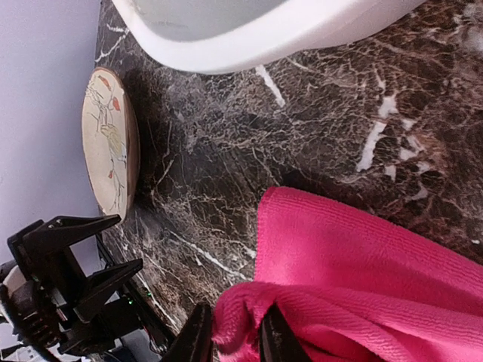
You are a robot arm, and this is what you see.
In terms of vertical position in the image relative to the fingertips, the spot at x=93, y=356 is further down.
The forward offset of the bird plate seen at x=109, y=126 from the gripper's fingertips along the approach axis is 236 mm.
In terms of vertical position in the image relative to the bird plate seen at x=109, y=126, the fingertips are further down.
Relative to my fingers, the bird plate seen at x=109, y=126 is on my left.
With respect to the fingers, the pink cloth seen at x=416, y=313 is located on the right.
